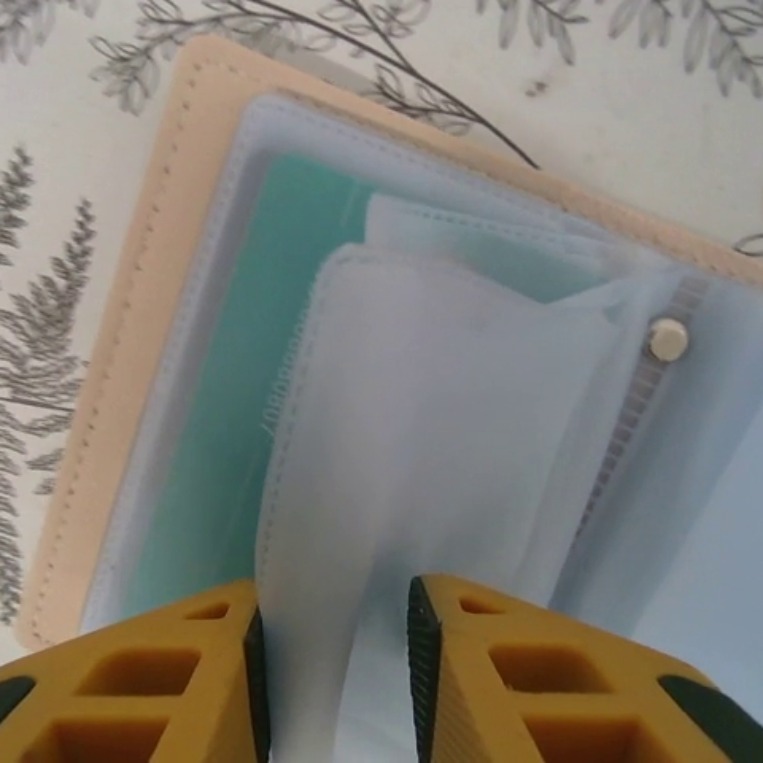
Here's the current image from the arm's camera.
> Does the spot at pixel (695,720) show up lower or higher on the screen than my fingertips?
Lower.
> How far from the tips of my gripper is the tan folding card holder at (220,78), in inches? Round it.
3 inches.
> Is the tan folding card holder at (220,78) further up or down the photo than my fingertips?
Up.
